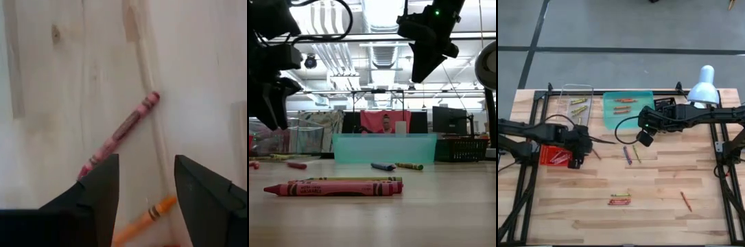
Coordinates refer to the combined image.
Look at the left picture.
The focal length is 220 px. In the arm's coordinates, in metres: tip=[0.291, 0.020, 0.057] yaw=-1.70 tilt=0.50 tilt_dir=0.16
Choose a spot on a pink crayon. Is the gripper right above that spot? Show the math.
Pink crayon: pixel (119, 134)
Where the gripper would land: (153, 161)
Offset right in the image ≈ -0.026 m
Offset up in the image ≈ 0.021 m
Image right, in the arm's axes = (cos(yaw), sin(yaw)) = (cos(-1.70), sin(-1.70)) = (-0.129, -0.992)
Image up, in the arm's axes = (-sin(yaw), cos(yaw)) = (0.992, -0.129)
Move = offset right · image right + offset up · image up = -0.026 · (-0.129, -0.992) + 0.021 · (0.992, -0.129) = (0.024, 0.023) m
Target = tip + move = (0.291, 0.020) + (0.024, 0.023) = (0.315, 0.043) m
Distance to move = √(0.024² + 0.023²) = 0.033 m
Lined up (within 0.02 m)? 0.033 ≥ 0.02, so no
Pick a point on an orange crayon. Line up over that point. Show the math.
Orange crayon: pixel (145, 219)
Where the gripper would land: (153, 161)
Offset right in the image ≈ -0.007 m
Offset up in the image ≈ -0.044 m
Image right, in the arm's axes = (cos(yaw), sin(yaw)) = (cos(-1.70), sin(-1.70)) = (-0.129, -0.992)
Image up, in the arm's axes = (-sin(yaw), cos(yaw)) = (0.992, -0.129)
Move = offset right · image right + offset up · image up = -0.007 · (-0.129, -0.992) + (-0.044) · (0.992, -0.129) = (-0.043, 0.013) m
Target = tip + move = (0.291, 0.020) + (-0.043, 0.013) = (0.248, 0.033) m
Distance to move = √((-0.043)² + 0.013²) = 0.045 m
Already lined up (within 0.02 m)? 0.045 ≥ 0.02, so no
